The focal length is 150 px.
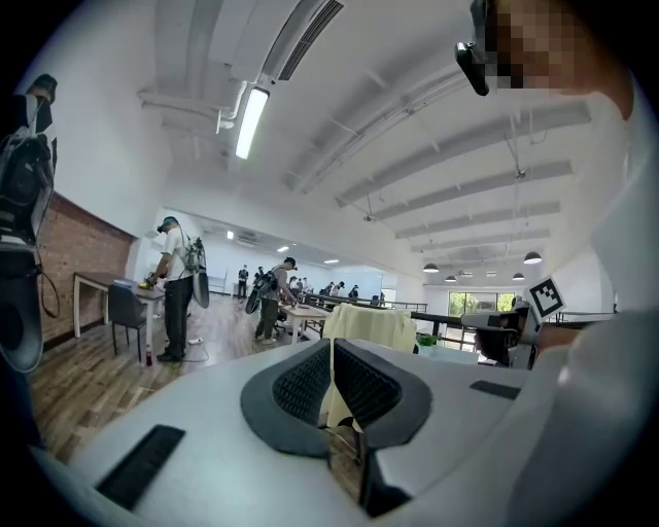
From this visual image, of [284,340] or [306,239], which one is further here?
[306,239]

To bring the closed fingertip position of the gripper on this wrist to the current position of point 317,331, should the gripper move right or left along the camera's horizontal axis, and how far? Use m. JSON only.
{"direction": "left", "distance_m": 0.280}

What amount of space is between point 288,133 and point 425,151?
2.418 meters

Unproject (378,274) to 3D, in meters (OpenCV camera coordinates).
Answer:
(1.987, 0.464, 6.266)

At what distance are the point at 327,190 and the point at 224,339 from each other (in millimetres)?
4037

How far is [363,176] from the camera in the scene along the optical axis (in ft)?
10.484

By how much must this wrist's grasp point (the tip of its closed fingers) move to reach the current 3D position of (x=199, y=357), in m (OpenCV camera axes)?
(-1.715, 1.183, 1.374)

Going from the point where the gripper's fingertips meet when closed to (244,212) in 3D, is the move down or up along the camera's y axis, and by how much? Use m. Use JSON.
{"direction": "up", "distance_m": 1.123}

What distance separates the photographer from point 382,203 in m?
4.278

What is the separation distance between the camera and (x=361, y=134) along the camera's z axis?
1.875 meters

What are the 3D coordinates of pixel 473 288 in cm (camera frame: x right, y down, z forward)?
(571.6, 102.8, 491.1)

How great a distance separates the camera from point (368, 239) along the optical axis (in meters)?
5.083

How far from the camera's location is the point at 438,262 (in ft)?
20.217

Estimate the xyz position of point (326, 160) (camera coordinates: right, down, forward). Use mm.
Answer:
(-60, -1836, 2474)

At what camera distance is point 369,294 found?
19.774ft

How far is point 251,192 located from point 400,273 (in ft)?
19.424

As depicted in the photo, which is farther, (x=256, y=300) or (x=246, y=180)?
(x=246, y=180)

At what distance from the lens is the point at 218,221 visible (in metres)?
2.705

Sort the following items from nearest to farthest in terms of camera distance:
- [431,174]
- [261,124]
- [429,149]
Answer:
[261,124] → [429,149] → [431,174]

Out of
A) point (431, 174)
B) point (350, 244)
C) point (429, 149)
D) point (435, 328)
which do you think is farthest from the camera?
point (350, 244)

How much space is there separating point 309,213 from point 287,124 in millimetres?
2157

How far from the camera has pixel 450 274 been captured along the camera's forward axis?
5.631 m

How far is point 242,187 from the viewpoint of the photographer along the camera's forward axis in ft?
9.592

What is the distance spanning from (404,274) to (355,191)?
13.925 feet

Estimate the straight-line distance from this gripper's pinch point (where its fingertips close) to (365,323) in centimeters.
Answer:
58.7

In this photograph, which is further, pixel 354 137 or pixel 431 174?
pixel 431 174

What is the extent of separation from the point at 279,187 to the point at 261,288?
2.403 metres
